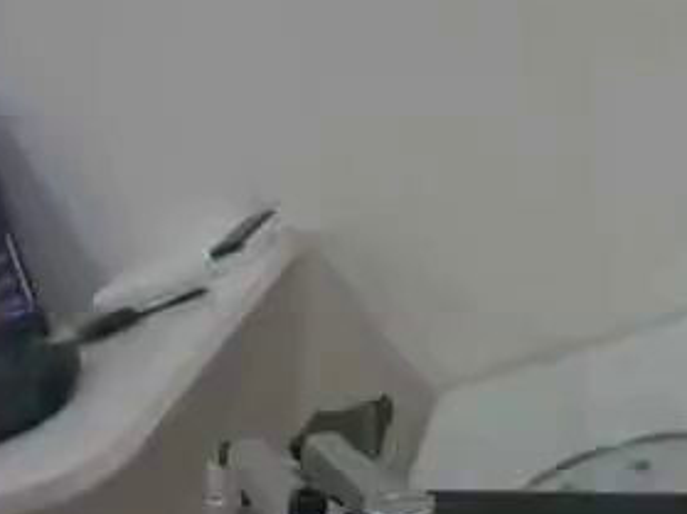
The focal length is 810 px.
Which is more close to camera, the spot at (208, 409) or the spot at (309, 168)? Answer: The spot at (309, 168).
I want to know how far the spot at (587, 480) is from the camera. Answer: Approximately 22.4 inches.
Depth of the spot at (257, 99) from the viewer? Answer: Approximately 30.3 inches.
At what distance from the camera does the spot at (437, 207) appear? Answer: Approximately 29.7 inches.
How far do you reckon the spot at (326, 316) is from the spot at (587, 480)? Answer: Approximately 13.4 inches.
Estimate, in the real 3D scene, the distance from the spot at (437, 207) to the spot at (309, 168). Answer: Approximately 4.9 inches.
From the camera, how far is the spot at (328, 333)? Answer: Approximately 33.1 inches.
What's the depth of the spot at (326, 316) in this frame? Answer: Approximately 32.8 inches.
